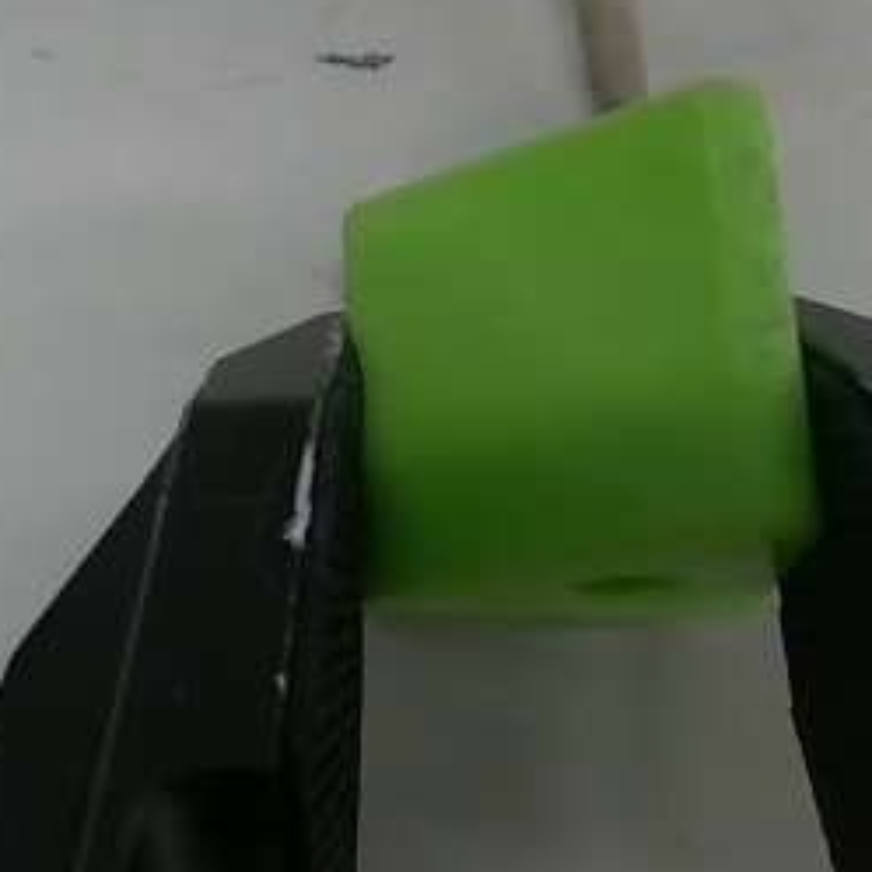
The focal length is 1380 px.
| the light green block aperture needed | 2.7 centimetres |
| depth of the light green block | 8.2 centimetres |
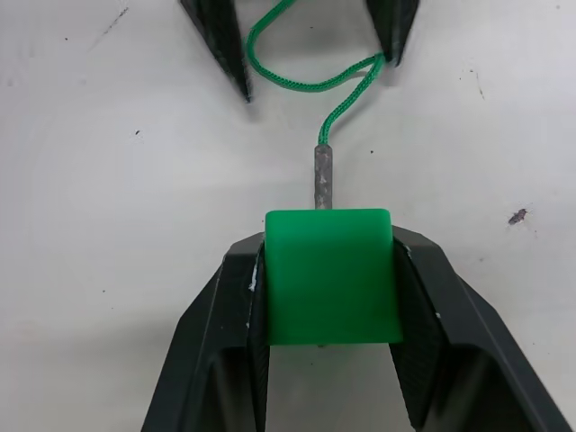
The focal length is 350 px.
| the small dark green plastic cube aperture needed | 2.7 centimetres |
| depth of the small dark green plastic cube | 7.5 centimetres |
